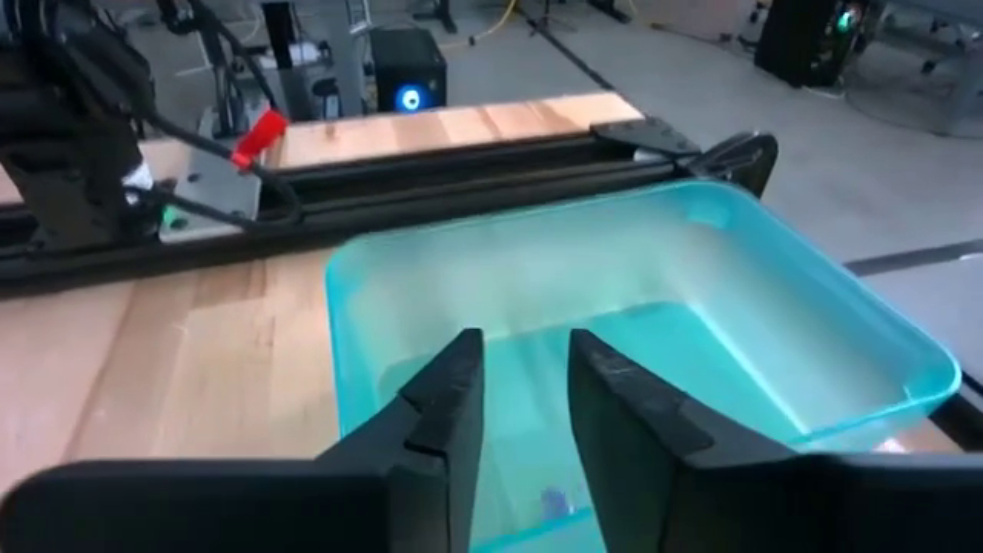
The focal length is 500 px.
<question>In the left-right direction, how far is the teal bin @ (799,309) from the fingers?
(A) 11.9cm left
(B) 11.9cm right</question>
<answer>(B) 11.9cm right</answer>
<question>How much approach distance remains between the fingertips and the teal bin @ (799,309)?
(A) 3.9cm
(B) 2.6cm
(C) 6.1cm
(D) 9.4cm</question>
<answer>(D) 9.4cm</answer>
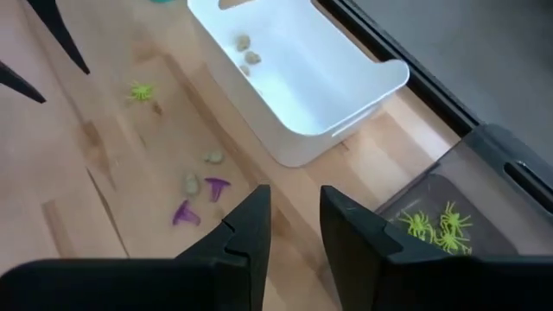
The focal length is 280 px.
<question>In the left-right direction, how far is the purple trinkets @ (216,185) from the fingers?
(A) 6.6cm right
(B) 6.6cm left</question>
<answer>(B) 6.6cm left</answer>
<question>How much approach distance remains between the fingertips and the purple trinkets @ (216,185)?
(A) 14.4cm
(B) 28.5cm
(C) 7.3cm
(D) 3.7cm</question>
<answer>(A) 14.4cm</answer>
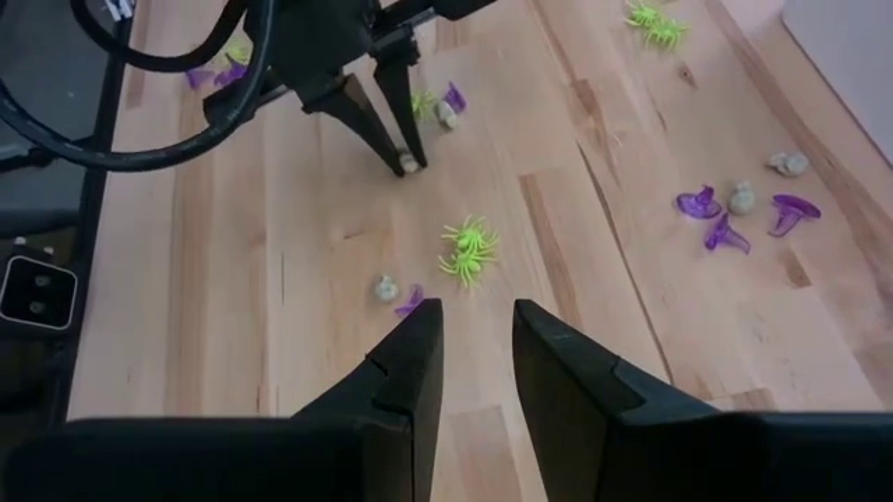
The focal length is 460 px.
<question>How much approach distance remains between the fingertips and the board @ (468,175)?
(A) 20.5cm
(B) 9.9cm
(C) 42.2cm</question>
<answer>(A) 20.5cm</answer>
